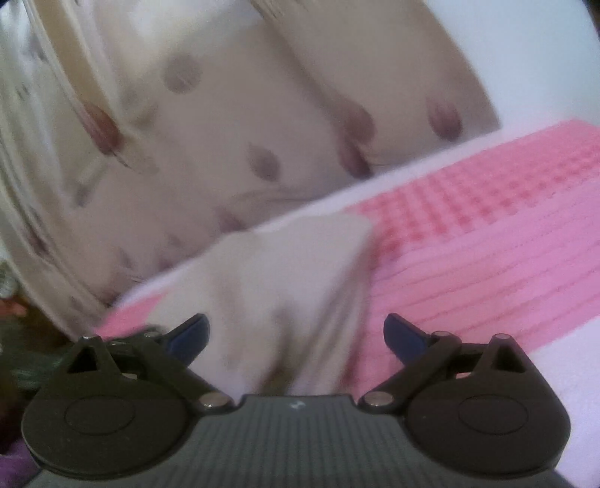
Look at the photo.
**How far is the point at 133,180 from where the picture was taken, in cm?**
It's about 48.4 centimeters away.

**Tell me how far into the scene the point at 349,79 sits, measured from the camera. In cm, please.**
Roughly 33.6 centimeters.

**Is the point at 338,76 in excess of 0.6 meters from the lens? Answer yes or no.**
no

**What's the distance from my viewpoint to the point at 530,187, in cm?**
Around 21.5 centimeters.

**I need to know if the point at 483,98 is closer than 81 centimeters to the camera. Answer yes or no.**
yes

